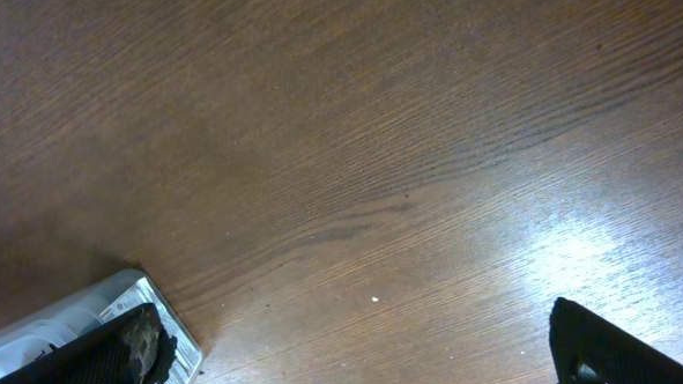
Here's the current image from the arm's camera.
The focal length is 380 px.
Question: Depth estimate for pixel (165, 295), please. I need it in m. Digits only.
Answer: 0.329

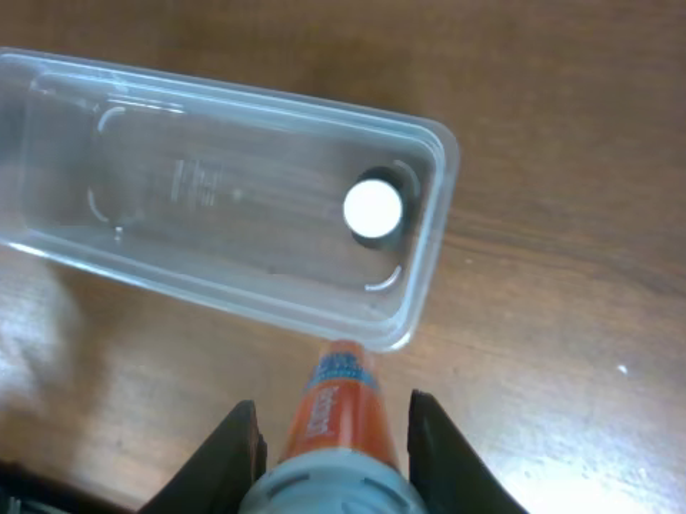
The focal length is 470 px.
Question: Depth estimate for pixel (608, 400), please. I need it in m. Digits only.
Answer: 0.346

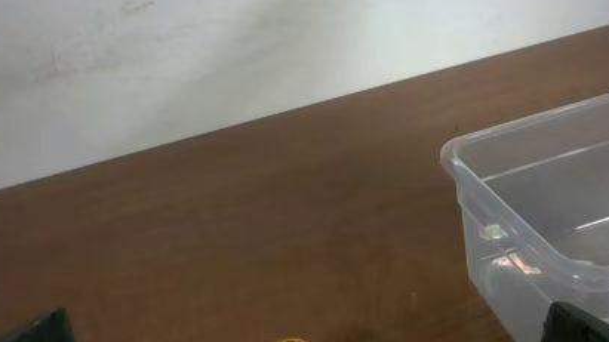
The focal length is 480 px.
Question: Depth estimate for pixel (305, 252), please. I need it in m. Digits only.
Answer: 0.383

